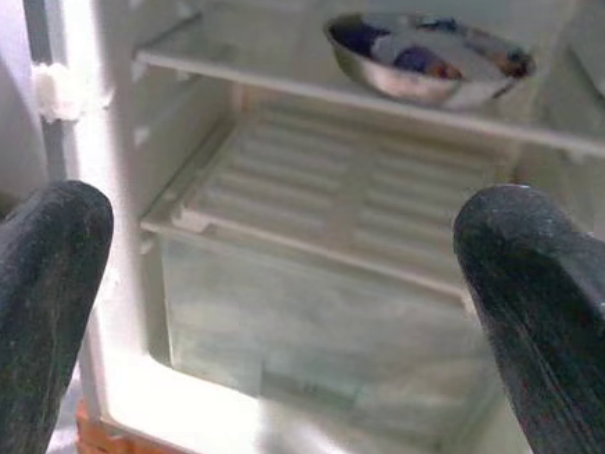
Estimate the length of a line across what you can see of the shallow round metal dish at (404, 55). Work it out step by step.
True size ≈ 13.9 cm
Opposite edges: (331, 43), (527, 76)
Size in the image = √((527 - 331)² + (76 - 43)²) = 199 px
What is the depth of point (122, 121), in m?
0.468
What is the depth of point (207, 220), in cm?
53.4
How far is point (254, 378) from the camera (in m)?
0.637
